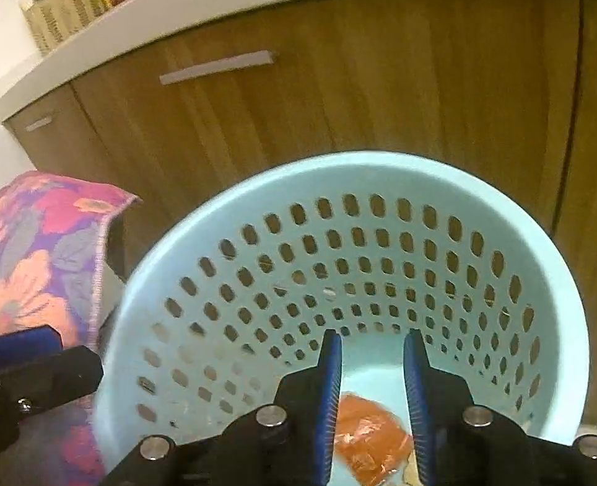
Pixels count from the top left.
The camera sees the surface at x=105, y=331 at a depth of 21.6 cm.
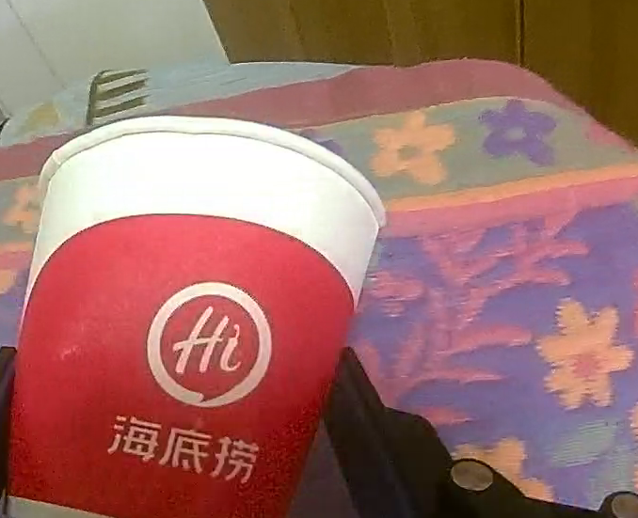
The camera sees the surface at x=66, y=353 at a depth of 9.1 cm.
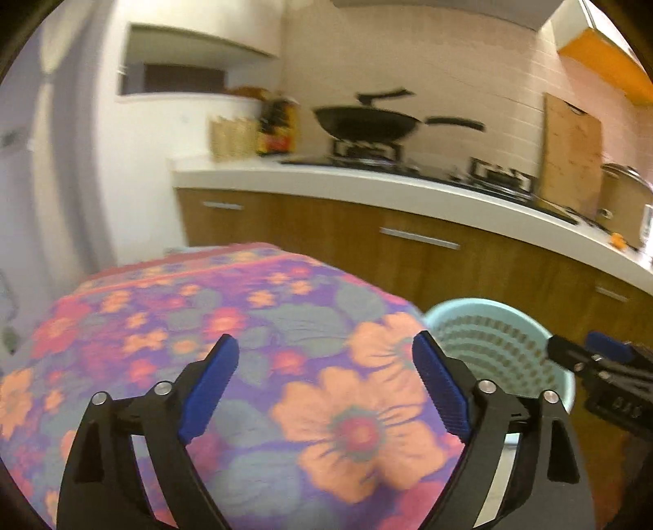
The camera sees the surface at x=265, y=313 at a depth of 25.9 cm.
